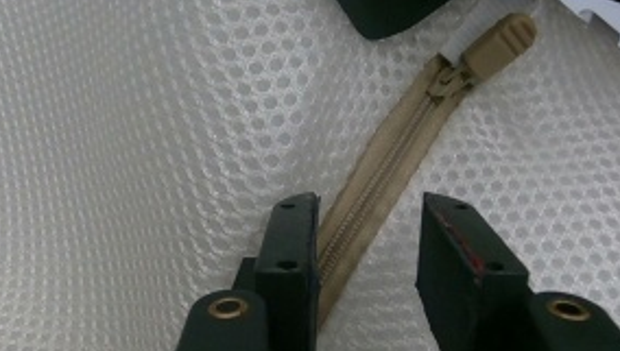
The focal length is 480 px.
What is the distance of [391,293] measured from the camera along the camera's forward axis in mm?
114

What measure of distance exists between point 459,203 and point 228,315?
5.2cm

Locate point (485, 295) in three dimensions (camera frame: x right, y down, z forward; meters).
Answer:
(0.027, 0.018, 0.071)

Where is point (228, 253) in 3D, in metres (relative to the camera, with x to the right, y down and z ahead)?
(-0.022, 0.021, 0.128)

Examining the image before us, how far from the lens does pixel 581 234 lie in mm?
122

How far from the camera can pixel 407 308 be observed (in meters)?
0.11

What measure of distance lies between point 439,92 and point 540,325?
7.9 centimetres

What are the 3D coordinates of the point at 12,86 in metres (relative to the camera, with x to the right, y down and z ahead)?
(-0.101, -0.030, 0.166)

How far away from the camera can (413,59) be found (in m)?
0.13

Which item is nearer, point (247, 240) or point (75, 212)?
point (247, 240)

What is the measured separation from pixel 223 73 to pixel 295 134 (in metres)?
0.03

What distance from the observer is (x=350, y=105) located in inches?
5.21

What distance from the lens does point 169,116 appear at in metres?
0.14

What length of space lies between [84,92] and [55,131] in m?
0.02

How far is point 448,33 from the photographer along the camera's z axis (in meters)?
0.13

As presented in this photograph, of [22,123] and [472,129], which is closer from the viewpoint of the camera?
[472,129]

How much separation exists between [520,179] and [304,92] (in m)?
0.06

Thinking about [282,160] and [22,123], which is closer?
[282,160]

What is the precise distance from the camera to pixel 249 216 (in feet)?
0.43

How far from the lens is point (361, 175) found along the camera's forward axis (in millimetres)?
128

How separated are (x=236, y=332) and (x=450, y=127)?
0.09 metres
